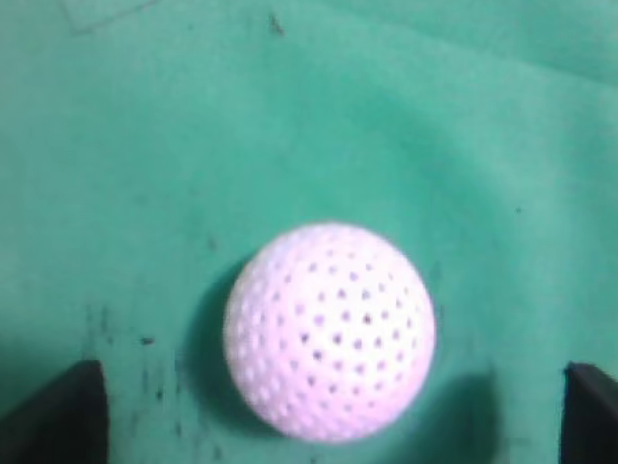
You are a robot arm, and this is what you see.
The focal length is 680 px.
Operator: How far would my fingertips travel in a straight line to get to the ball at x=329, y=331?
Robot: Roughly 0.6 cm
